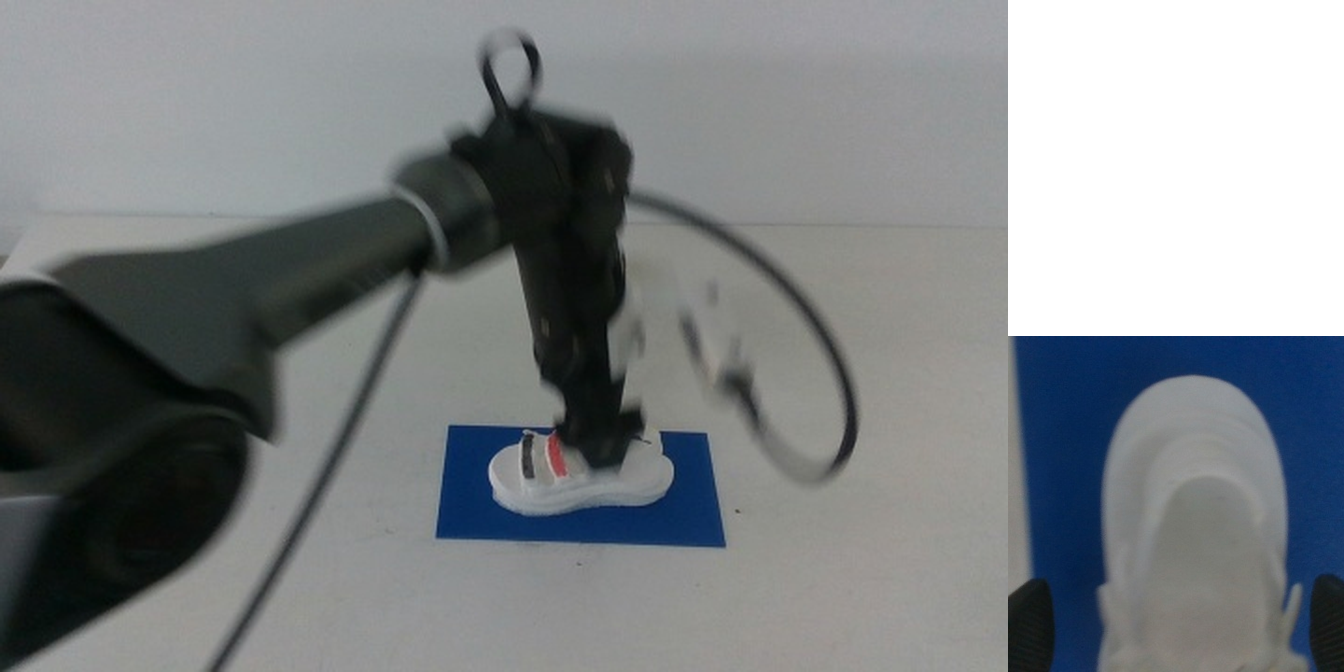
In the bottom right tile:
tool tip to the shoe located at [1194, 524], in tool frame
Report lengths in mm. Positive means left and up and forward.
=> (-4, 16, 21)
